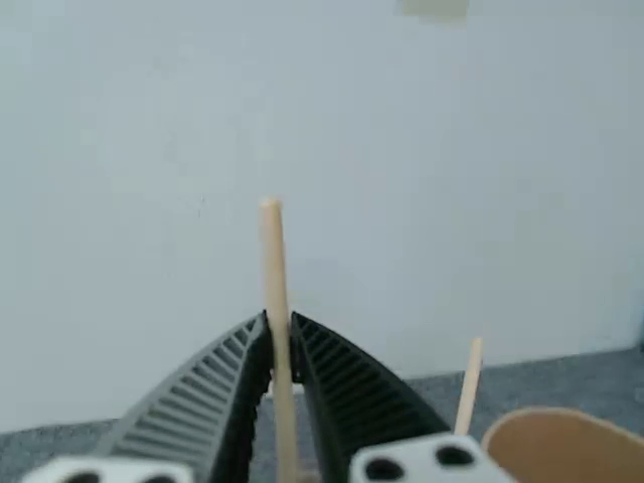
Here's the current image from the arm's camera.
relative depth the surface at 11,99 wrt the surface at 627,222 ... -151 millimeters
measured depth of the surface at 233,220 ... 343 millimeters
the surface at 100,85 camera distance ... 285 millimeters
